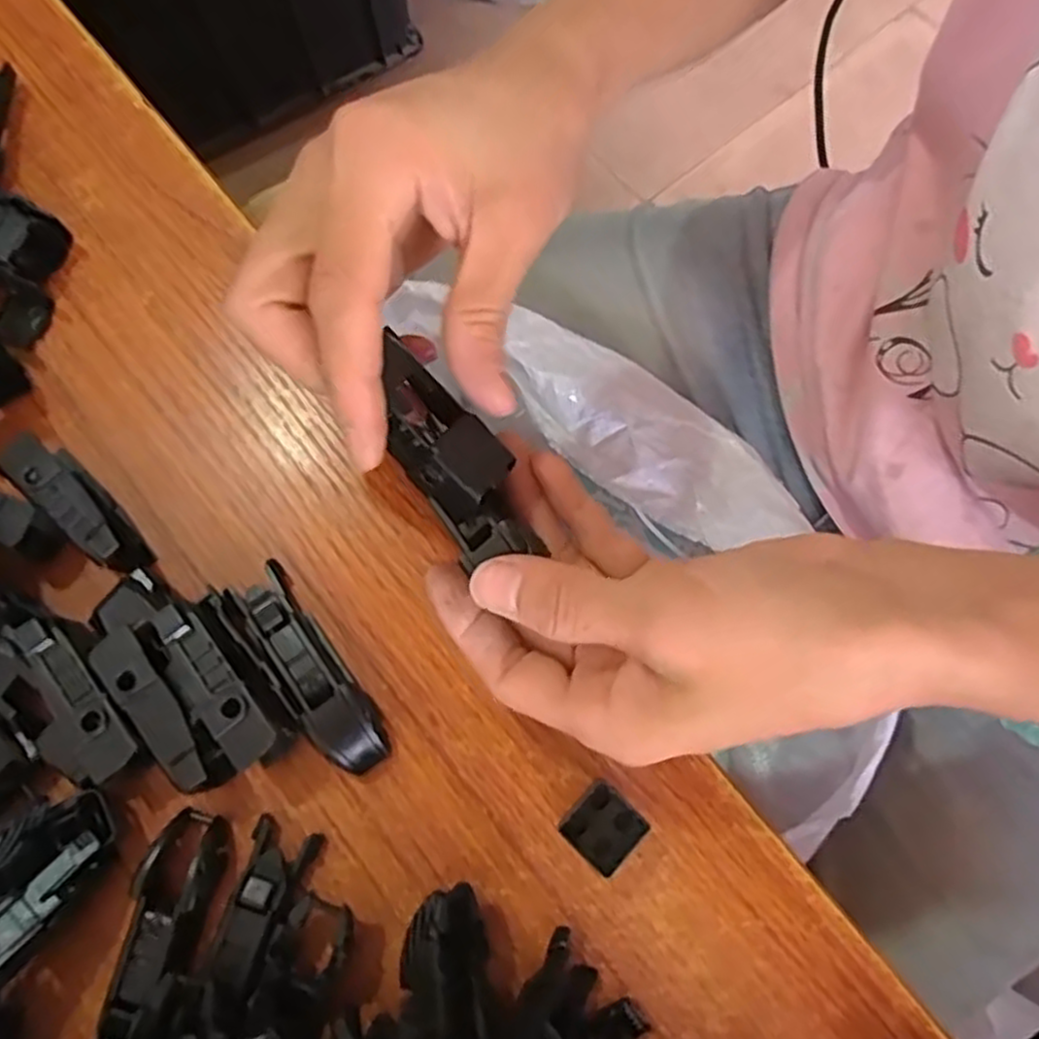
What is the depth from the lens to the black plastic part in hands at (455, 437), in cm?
21.1
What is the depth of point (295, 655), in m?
0.233
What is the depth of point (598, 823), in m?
0.221
